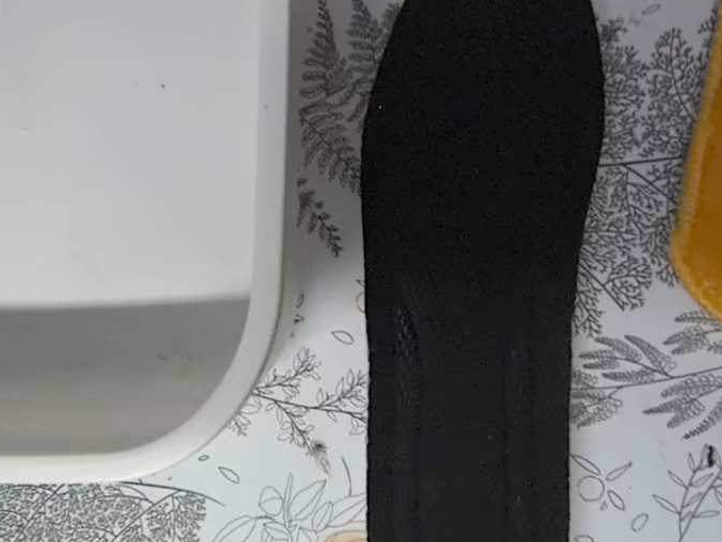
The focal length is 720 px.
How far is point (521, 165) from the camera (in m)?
0.234
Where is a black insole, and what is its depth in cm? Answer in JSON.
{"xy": [488, 92], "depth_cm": 23.7}
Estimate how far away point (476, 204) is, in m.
0.237
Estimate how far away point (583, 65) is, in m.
0.231
